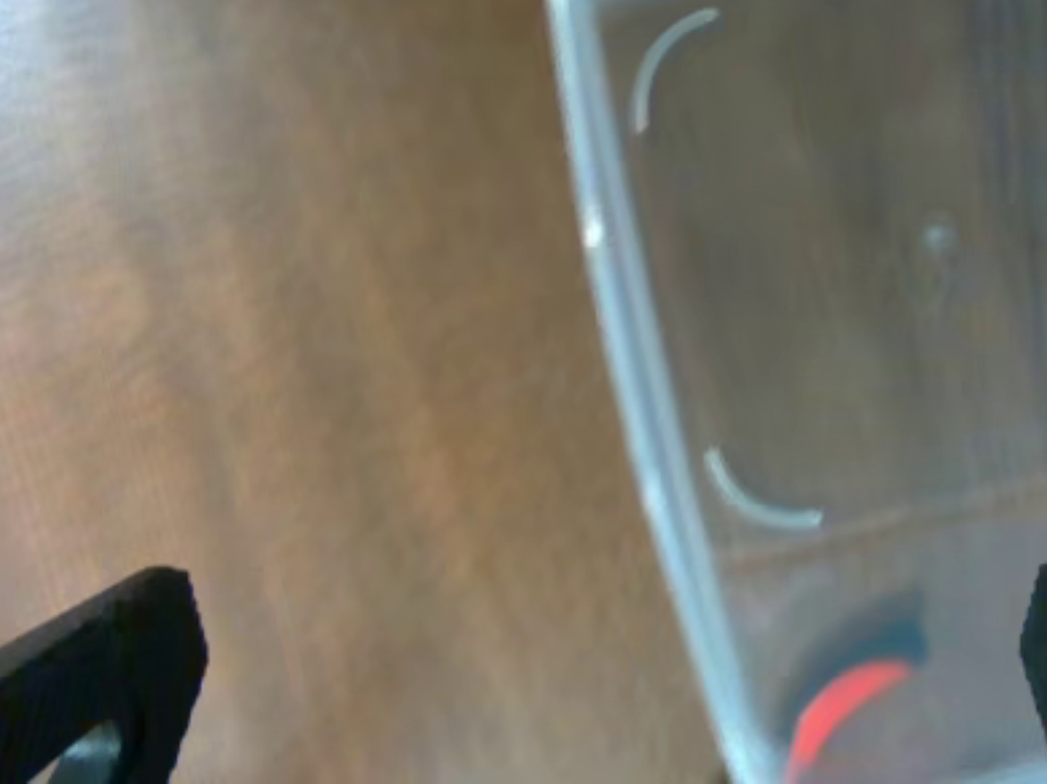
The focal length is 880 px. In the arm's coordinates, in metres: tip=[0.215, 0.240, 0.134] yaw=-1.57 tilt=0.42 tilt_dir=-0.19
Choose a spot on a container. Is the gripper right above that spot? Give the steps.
Container: pixel (1021, 73)
Where the gripper would land: (571, 400)
Offset right in the picture: about 0.127 m
Offset up in the picture: about 0.093 m
Picture right, in the arm's axes = (cos(yaw), sin(yaw)) = (cos(-1.57), sin(-1.57)) = (0.001, -1.000)
Picture up, in the arm's axes = (-sin(yaw), cos(yaw)) = (1.000, 0.001)
Move = offset right * picture right + offset up * picture up = 0.127 * (0.001, -1.000) + 0.093 * (1.000, 0.001) = (0.093, -0.127) m
Target = tip + move = (0.215, 0.240) + (0.093, -0.127) = (0.308, 0.113) m
Length of the move = sqrt(0.093^2 + (-0.127)^2) = 0.157 m
Lined up (within 0.02 m)? 0.157 >= 0.02, so no
